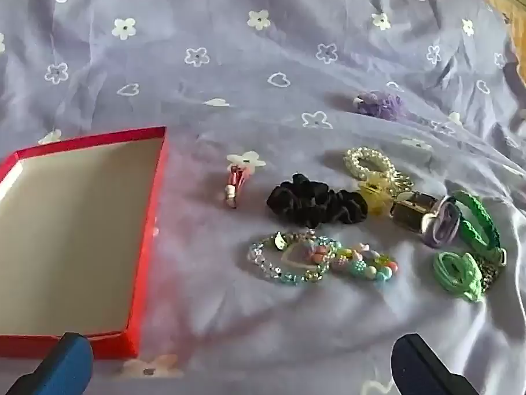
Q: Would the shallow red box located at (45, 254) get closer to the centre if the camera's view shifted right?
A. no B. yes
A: A
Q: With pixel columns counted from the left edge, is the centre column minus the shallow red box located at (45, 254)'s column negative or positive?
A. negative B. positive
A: B
